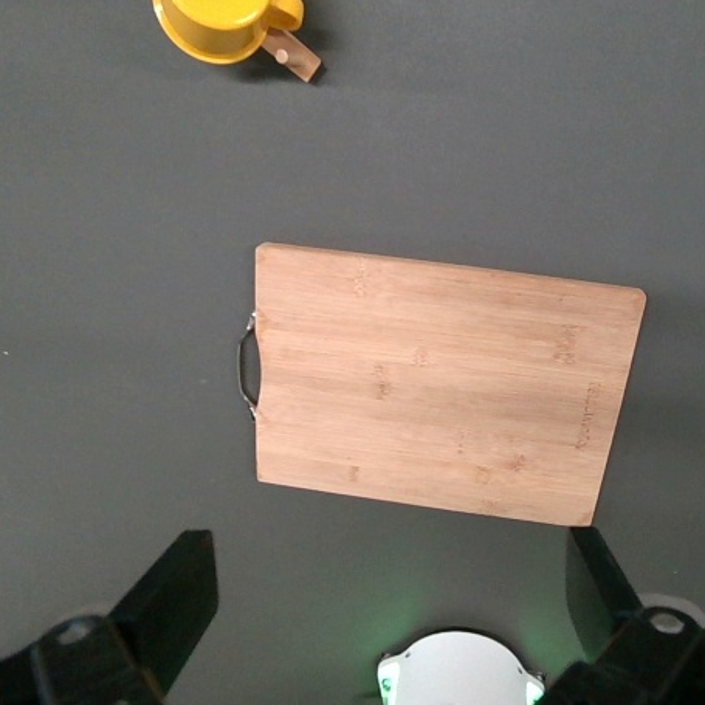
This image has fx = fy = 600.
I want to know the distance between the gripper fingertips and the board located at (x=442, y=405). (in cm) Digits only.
38.3
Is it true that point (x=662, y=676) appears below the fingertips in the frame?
yes
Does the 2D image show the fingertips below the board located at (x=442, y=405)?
yes
